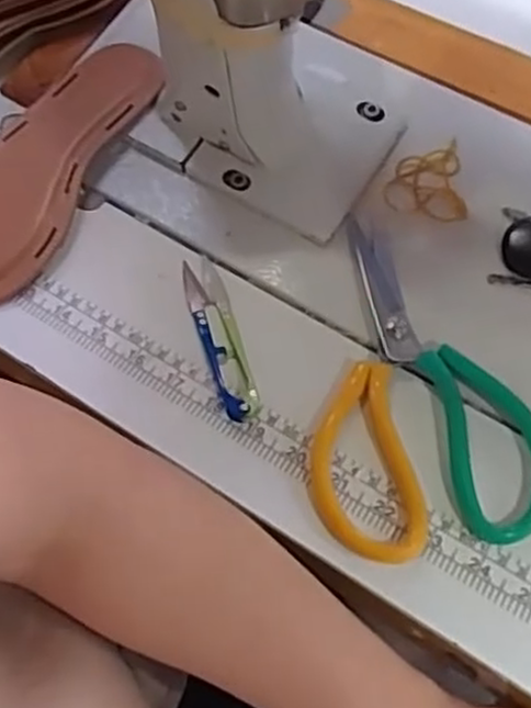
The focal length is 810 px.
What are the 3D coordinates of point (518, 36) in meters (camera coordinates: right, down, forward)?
(0.180, -0.226, 0.572)

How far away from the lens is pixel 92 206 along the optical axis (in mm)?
486

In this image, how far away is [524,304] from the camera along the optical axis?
1.492ft

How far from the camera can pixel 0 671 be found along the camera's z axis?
37.5 centimetres

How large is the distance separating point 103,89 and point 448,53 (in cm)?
22.3

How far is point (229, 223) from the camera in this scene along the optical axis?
0.475 metres

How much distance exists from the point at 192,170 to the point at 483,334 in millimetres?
195

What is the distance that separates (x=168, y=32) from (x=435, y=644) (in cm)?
32.7

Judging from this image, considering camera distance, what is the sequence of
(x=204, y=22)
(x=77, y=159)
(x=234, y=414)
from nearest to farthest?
(x=204, y=22)
(x=234, y=414)
(x=77, y=159)

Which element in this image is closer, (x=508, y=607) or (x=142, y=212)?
(x=508, y=607)

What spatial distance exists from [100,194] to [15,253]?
69 mm

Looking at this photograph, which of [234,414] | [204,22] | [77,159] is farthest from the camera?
[77,159]

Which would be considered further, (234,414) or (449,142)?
(449,142)

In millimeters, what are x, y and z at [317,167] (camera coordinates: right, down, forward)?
(31, -112, 482)

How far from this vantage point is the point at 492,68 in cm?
51.3

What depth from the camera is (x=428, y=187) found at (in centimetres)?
48.1

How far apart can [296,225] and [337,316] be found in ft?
0.200

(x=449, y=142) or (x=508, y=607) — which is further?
(x=449, y=142)

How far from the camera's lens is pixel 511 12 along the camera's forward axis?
22.94 inches

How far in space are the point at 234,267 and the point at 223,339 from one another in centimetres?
4.9

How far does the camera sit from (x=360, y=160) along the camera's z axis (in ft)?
1.590

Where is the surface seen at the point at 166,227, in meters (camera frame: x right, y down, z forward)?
(-0.060, -0.076, 0.480)

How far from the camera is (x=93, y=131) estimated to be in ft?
1.594
